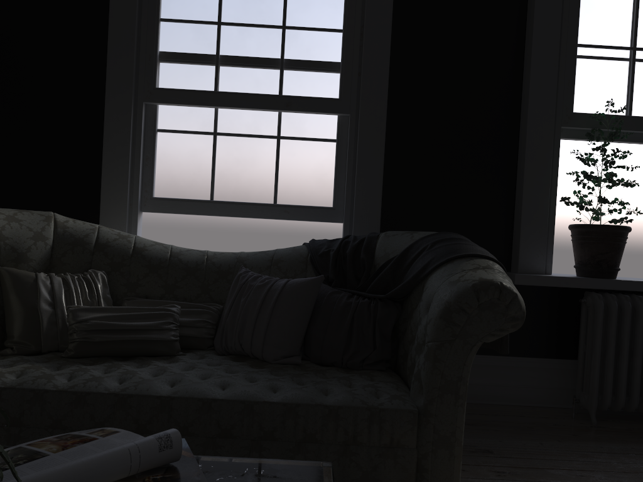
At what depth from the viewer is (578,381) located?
366 centimetres

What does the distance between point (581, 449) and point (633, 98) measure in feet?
7.60

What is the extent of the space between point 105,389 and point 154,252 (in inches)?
44.4

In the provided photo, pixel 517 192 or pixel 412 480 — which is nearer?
pixel 412 480

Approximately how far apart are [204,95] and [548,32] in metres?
2.30

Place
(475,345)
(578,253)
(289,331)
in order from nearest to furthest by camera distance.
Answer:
1. (475,345)
2. (289,331)
3. (578,253)

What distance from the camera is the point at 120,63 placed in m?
3.62

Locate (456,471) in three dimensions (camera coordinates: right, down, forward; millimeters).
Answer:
(524, 854, 2164)

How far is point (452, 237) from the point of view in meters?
2.72

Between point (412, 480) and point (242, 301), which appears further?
point (242, 301)

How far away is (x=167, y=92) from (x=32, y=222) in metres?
1.25

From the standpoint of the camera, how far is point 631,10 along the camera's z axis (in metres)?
3.72

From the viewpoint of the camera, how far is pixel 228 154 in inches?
148

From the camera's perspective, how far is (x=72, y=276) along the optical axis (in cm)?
288

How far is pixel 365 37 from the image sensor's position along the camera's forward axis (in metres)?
3.64

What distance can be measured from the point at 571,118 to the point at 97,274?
3.12 m

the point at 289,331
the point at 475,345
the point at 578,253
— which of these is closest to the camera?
the point at 475,345

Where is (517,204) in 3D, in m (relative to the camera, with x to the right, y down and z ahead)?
(1.33, -0.32, 3.77)

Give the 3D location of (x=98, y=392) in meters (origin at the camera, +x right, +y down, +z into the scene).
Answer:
(-0.87, 0.55, 2.17)

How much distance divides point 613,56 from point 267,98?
2329 mm

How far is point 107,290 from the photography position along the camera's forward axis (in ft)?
9.73

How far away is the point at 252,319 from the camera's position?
2.75 metres

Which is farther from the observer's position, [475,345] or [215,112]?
[215,112]
